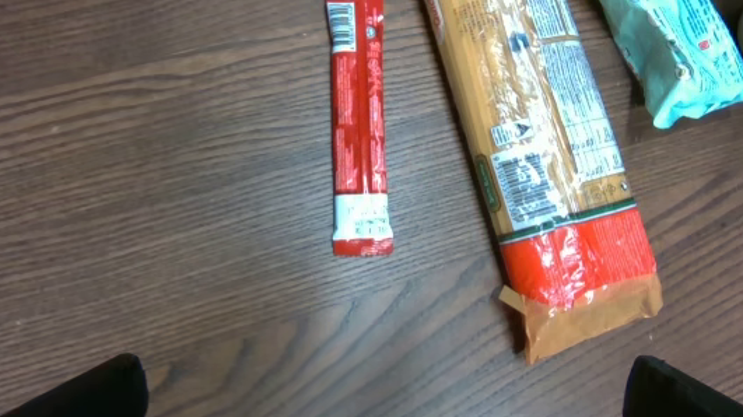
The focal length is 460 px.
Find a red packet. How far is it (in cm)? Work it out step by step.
Location: (364, 234)
Opposite edges: (334, 122), (383, 121)
Span in the image = sqrt((383 - 334)^2 + (122 - 121)^2) = 49 px
Physical span: about 2.8 cm
Depth = focal length * physical span / span in the image = 460 * 2.8 / 49 = 26.3 cm
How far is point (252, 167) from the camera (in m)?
0.25
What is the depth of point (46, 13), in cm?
24.5
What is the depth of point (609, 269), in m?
0.24
